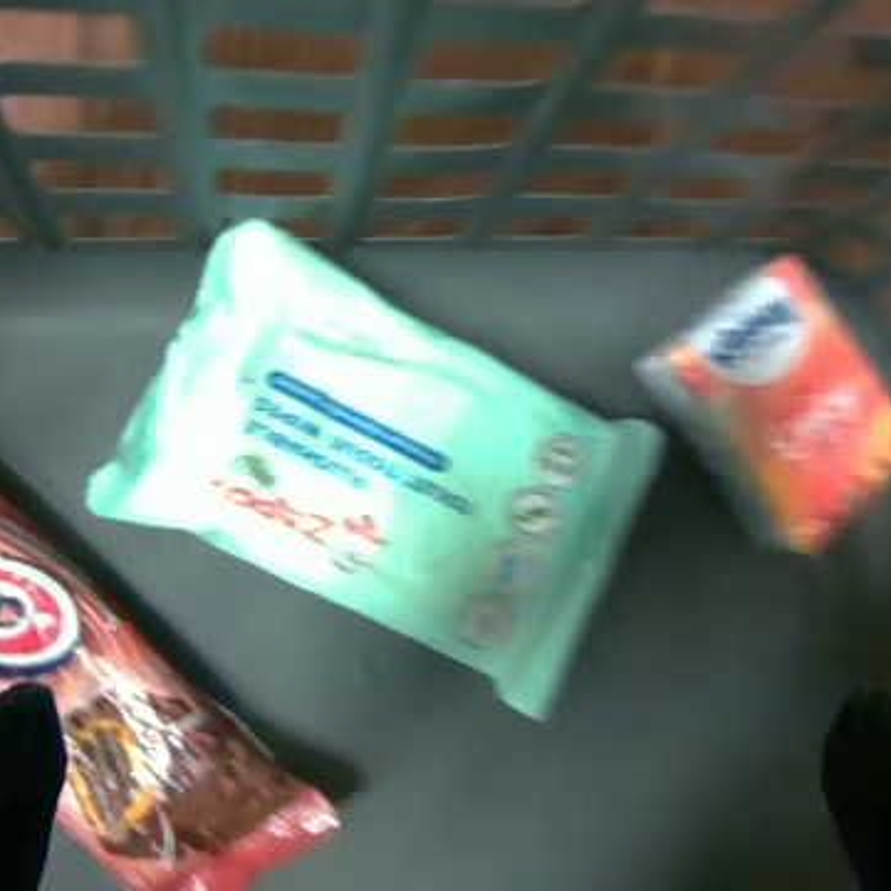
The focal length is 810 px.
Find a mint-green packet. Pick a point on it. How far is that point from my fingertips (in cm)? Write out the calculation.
Where the fingertips would meet: pixel (430, 731), depth: about 9.5 cm
Mint-green packet: pixel (337, 441), depth: about 20.2 cm
Forward = object depth - fingertip depth = 20.2 - 9.5 = 10.7 cm
Right of the fingertips: about -2.4 cm
Down from the fingertips: about -3.5 cm
Straight-line distance = sqrt(forward^2 + right^2 + down^2) = sqrt(10.7^2 + (-2.4)^2 + (-3.5)^2) = 11.5 cm
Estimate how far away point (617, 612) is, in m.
0.238
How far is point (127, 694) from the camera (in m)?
0.192
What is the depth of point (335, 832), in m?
0.215
